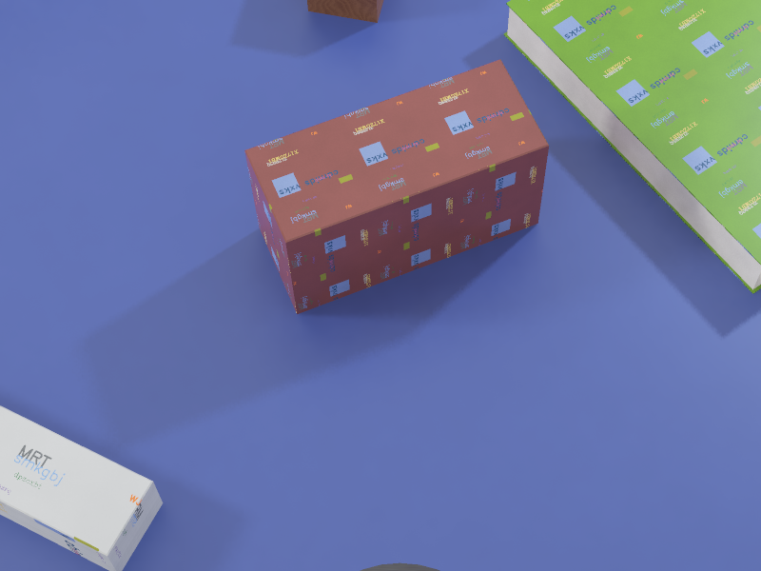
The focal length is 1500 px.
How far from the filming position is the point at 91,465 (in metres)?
0.835

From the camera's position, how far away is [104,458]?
32.97 inches

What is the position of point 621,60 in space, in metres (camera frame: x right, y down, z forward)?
(0.155, -0.144, 0.961)

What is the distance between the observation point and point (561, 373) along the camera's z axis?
89.6cm

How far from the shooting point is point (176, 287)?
92.9 cm

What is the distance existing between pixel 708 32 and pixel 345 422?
0.348 metres

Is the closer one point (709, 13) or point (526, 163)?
point (526, 163)

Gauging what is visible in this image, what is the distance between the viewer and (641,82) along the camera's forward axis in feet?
3.125

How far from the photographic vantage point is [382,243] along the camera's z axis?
0.884m

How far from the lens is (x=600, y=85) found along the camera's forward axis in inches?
37.49

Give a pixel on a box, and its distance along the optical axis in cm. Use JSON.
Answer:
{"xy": [399, 185], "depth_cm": 85.4}

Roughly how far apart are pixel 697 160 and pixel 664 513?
22.1 centimetres

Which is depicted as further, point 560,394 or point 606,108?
point 606,108

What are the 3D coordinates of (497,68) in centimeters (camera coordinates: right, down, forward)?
(7.0, -12.9, 89.0)

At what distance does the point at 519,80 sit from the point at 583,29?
5.5cm

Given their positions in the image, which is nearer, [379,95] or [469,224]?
[469,224]

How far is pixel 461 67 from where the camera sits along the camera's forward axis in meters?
1.003

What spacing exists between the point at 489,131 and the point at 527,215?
0.263 feet
